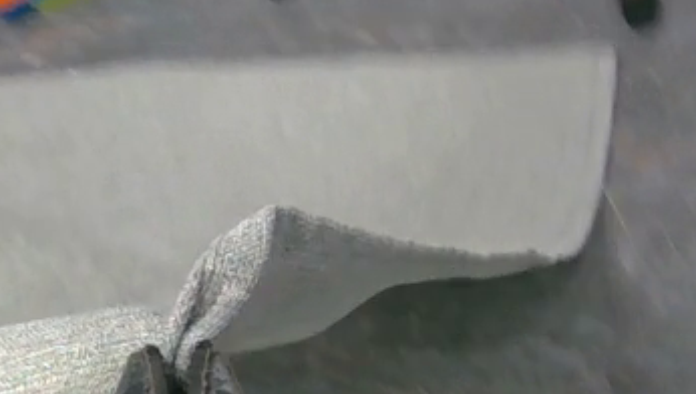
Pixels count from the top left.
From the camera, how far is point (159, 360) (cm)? 13.3 centimetres
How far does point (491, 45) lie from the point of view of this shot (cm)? 55.9 centimetres
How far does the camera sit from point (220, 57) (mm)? 621 millimetres
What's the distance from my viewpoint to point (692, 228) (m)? 0.451 metres
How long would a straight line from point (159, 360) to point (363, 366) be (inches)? 12.6 inches
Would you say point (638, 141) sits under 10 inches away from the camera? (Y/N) N
